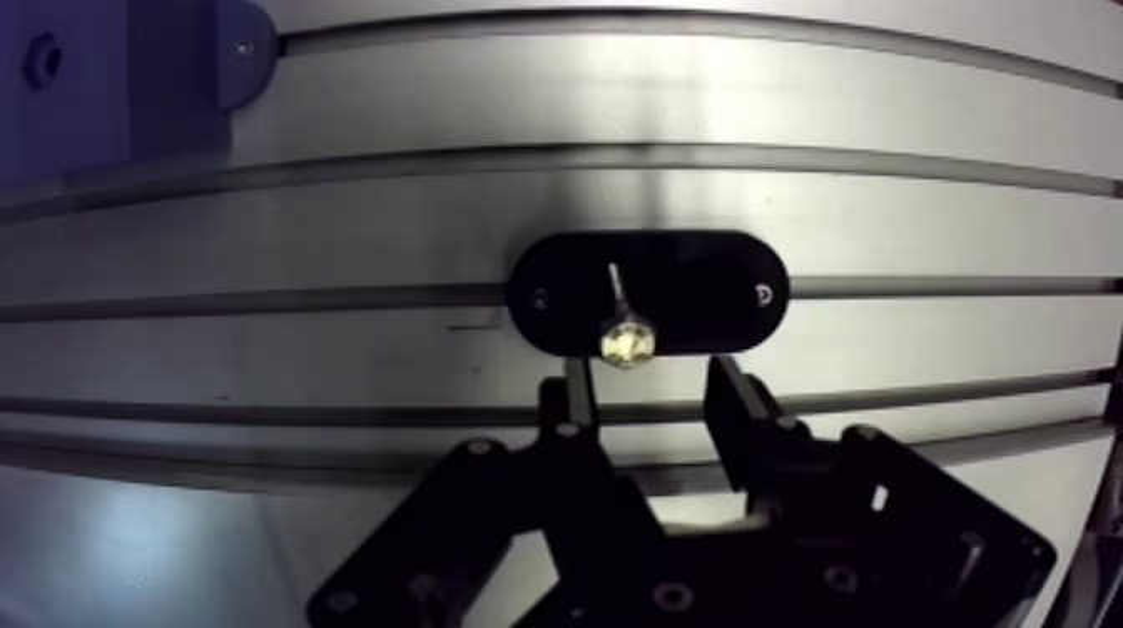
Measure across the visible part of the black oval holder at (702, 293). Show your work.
Actual span ~ 10.4 cm
Edges: (505, 300), (789, 292)
Span in pixels = sqrt((789 - 505)**2 + (300 - 292)**2) = 284 px
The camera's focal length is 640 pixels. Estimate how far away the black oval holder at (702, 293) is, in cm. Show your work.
Distance = focal length * actual span / span in pixels = 640 * 10.4 / 284 = 23.4 cm
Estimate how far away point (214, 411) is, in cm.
25.8
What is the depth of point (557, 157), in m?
0.23
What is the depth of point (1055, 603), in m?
0.27
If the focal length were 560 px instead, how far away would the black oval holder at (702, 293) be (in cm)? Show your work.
Distance = focal length * actual span / span in pixels = 560 * 10.4 / 284 = 20.5 cm
